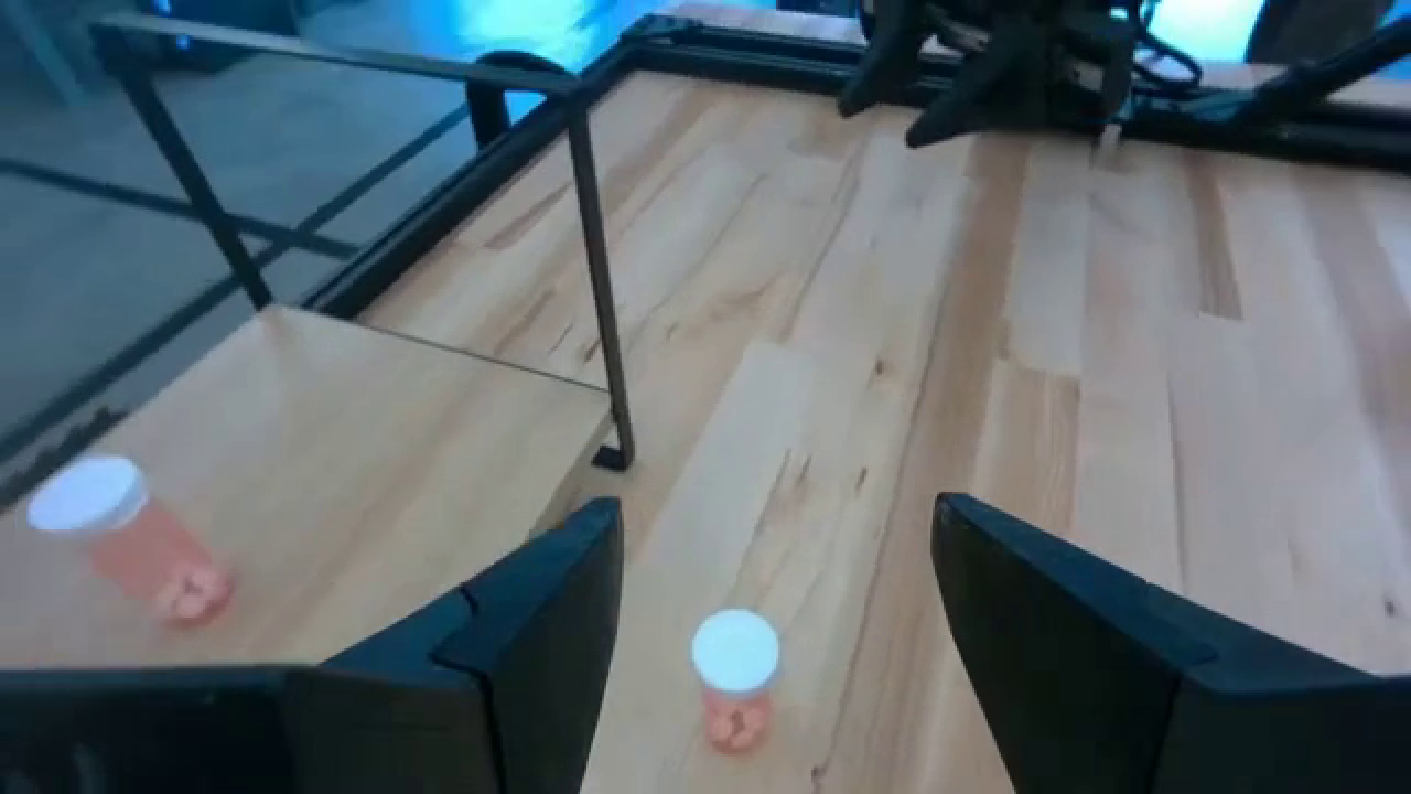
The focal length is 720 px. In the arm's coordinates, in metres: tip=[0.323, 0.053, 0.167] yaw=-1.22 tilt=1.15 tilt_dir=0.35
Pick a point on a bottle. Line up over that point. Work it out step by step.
Bottle: pixel (735, 678)
Spot straight below the gripper: below the picture
Error right in the picture: about -0.003 m
Error up in the picture: about 0.031 m
Picture right, in the arm's axes = (cos(yaw), sin(yaw)) = (cos(-1.22), sin(-1.22)) = (0.344, -0.939)
Picture up, in the arm's axes = (-sin(yaw), cos(yaw)) = (0.939, 0.344)
Move = error right * picture right + error up * picture up = -0.003 * (0.344, -0.939) + 0.031 * (0.939, 0.344) = (0.028, 0.013) m
Target = tip + move = (0.323, 0.053) + (0.028, 0.013) = (0.351, 0.066) m
Length of the move = sqrt(0.028^2 + 0.013^2) = 0.031 m
Lined up before the move (within 0.02 m)? 0.031 >= 0.02, so no
